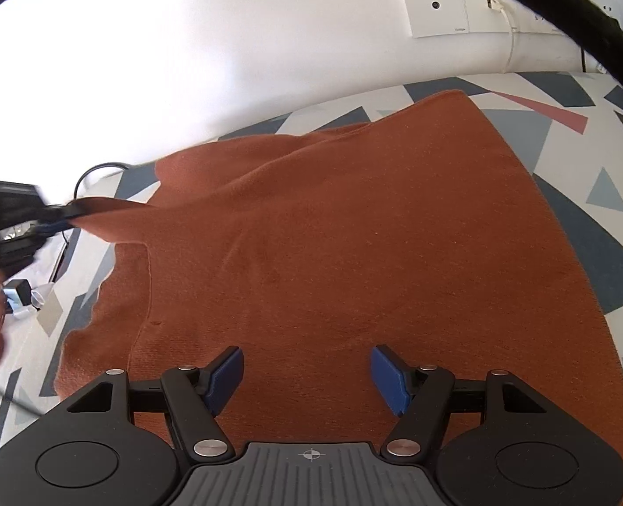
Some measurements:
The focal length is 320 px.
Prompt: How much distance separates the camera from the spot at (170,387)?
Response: The distance from the camera to the spot at (170,387) is 78 millimetres.

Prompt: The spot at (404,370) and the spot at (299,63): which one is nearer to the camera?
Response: Depth-wise, of the spot at (404,370) and the spot at (299,63), the nearer is the spot at (404,370).

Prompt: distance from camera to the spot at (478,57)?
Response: The depth at the spot at (478,57) is 359 millimetres.

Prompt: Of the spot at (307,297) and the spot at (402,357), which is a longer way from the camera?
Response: Of the spot at (307,297) and the spot at (402,357), the more distant from the viewpoint is the spot at (307,297).

